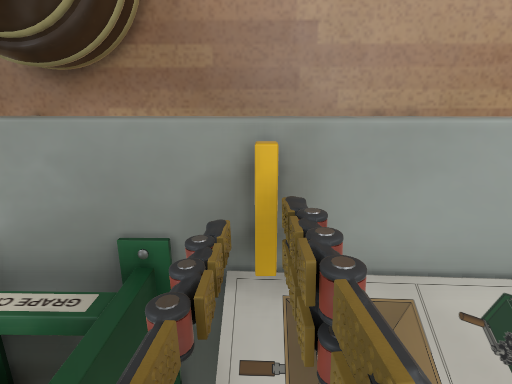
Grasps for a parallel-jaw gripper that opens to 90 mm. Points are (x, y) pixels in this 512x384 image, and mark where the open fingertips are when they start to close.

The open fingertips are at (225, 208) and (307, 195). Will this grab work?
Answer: Yes

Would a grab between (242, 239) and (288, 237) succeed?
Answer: Yes

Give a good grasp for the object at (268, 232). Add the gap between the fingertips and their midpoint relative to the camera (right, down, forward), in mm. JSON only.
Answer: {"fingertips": [[241, 201], [289, 202]], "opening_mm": 38, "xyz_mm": [8, 8, 247]}

